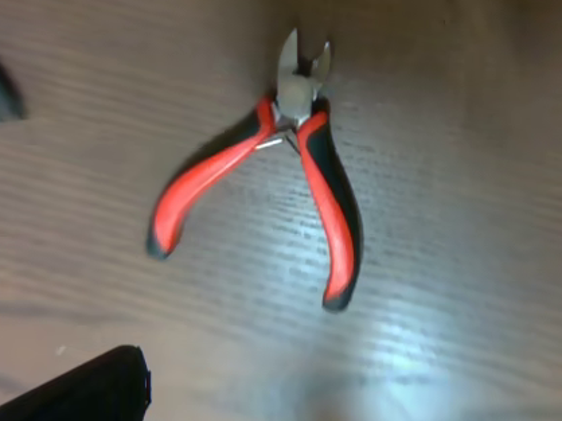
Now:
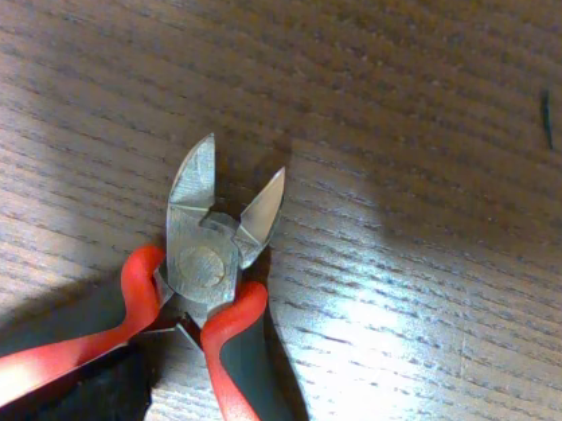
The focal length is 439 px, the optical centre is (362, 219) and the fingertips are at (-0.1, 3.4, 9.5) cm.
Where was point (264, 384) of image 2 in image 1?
[327, 164]
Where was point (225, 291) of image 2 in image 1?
[306, 109]
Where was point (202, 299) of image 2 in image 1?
[296, 115]
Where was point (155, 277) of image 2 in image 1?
[272, 108]
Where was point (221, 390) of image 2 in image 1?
[307, 164]
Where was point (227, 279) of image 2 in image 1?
[307, 104]
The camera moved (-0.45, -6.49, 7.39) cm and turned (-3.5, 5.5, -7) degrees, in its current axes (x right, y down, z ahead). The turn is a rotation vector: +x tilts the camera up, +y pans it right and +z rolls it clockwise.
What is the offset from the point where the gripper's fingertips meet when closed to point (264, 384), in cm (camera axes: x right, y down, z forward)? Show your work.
Same point in image 1: (327, 164)
Lens distortion: small
Without the rotation = (327, 164) rotated by (3.5, -5.5, 7) degrees = (292, 129)
Parallax in y = 129 - 384 = -255 px
Pixels from centre = 129 - 219 = -90 px
Depth = (focal length · move down - pixels from centre · move ahead) / parallax = (439 · (-6.49) - (-90) · 7.39) / (-255) = (-2849.11 - (-665.1)) / (-255) = -2184.01 / (-255) = 8.6 cm
Right of the camera = (x - centre x) · depth / focal length = (264 - 362) · 8.6 / 439 = -1.9 cm
Down from the camera = (y - centre y) · depth / focal length = (384 - 219) · 8.6 / 439 = 3.2 cm
Offset = (right, down, depth) - fingertips = (-1.9, 3.2, 8.6) - (-0.1, 3.4, 9.5) = (-1.8, -0.2, -0.9) cm
Between the fingers? yes
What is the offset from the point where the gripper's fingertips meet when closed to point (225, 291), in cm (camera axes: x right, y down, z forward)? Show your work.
Same point in image 1: (306, 109)
Lens distortion: small
Without the rotation = (306, 109) rotated by (3.5, -5.5, 7) degrees = (277, 69)
Parallax in y = 69 - 291 = -222 px
Pixels from centre = 69 - 219 = -150 px
Depth = (focal length · move down - pixels from centre · move ahead) / parallax = (439 · (-6.49) - (-150) · 7.39) / (-222) = (-2849.11 - (-1108.5)) / (-222) = -1740.61 / (-222) = 7.8 cm
Right of the camera = (x - centre x) · depth / focal length = (225 - 362) · 7.8 / 439 = -2.4 cm
Down from the camera = (y - centre y) · depth / focal length = (291 - 219) · 7.8 / 439 = 1.3 cm
Offset = (right, down, depth) - fingertips = (-2.4, 1.3, 7.8) - (-0.1, 3.4, 9.5) = (-2.3, -2.1, -1.7) cm
Between the fingers? no
